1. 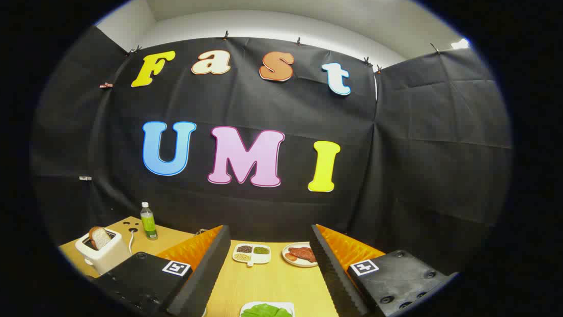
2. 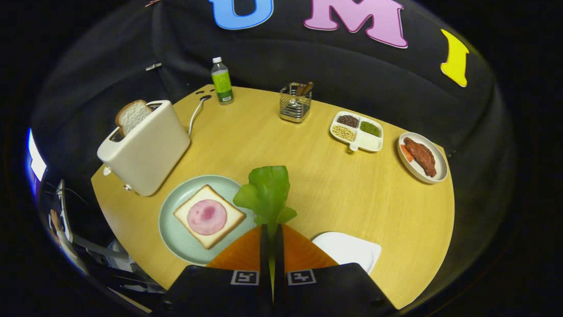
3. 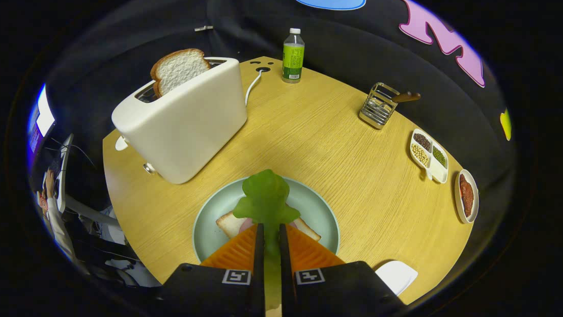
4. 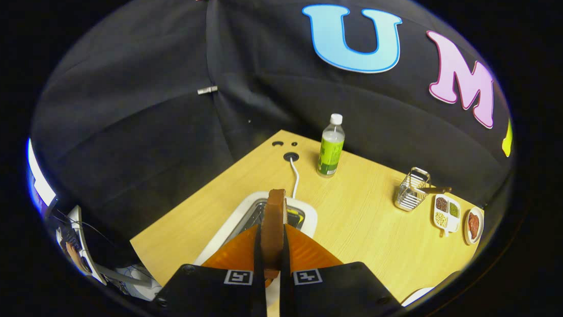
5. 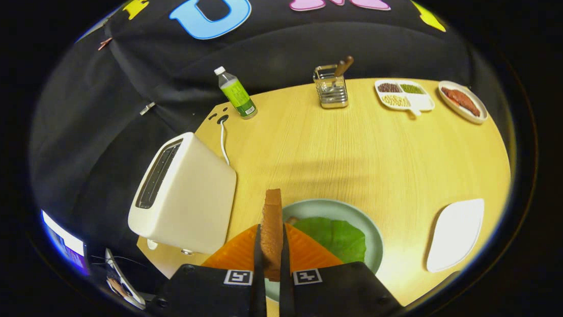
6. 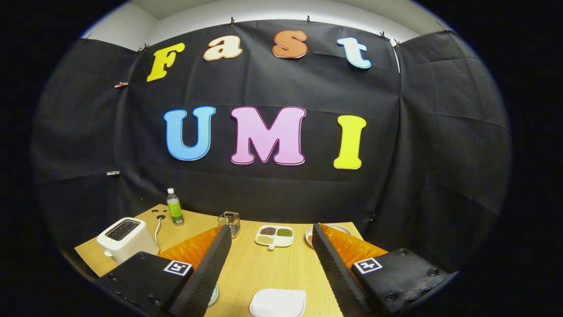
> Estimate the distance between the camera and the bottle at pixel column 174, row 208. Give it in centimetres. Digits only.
64.4
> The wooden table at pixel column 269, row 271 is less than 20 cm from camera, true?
no
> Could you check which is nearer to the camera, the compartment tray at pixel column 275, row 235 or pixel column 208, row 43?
compartment tray at pixel column 275, row 235
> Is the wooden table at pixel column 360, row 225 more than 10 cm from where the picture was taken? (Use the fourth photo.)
yes
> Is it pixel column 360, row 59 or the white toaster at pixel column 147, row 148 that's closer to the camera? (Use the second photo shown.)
white toaster at pixel column 147, row 148
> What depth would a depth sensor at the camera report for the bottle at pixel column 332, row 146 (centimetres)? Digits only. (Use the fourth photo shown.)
44.8
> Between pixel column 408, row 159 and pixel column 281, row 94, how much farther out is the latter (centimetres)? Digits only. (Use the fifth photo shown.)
32.4
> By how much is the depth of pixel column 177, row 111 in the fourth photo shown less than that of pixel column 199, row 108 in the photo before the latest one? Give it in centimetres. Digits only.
20.2
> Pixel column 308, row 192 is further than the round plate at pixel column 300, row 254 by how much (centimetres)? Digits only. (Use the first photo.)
26.7
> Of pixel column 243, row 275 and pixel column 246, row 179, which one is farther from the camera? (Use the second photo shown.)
pixel column 246, row 179
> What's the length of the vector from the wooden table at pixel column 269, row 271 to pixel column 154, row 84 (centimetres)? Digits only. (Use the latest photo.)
135.2
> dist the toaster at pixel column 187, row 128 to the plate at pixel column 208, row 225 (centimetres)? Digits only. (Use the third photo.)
15.9
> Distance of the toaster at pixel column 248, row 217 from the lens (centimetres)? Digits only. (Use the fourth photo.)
22.9
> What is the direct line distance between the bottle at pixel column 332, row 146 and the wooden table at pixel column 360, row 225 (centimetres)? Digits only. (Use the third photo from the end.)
25.8
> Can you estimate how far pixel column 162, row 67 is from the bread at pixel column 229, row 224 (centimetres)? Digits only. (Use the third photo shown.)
26.5
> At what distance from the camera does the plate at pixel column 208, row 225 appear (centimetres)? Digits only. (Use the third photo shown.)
20.0
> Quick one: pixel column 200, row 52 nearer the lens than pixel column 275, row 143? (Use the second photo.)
no
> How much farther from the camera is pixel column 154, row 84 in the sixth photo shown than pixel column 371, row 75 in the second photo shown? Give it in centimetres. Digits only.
32.2
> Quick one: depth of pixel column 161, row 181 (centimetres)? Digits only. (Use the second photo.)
32.5
